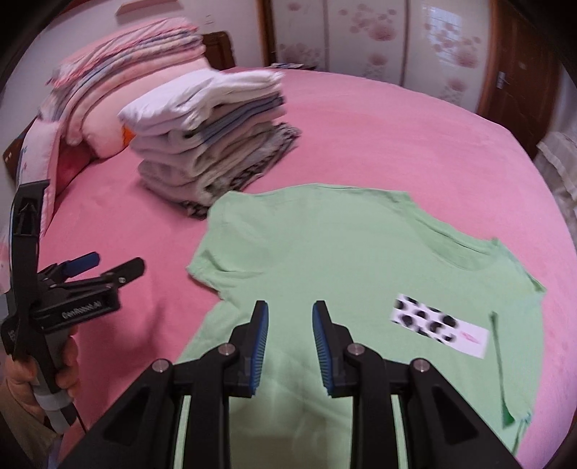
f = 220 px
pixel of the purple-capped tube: No purple-capped tube visible.
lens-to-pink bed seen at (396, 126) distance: 49.1 centimeters.
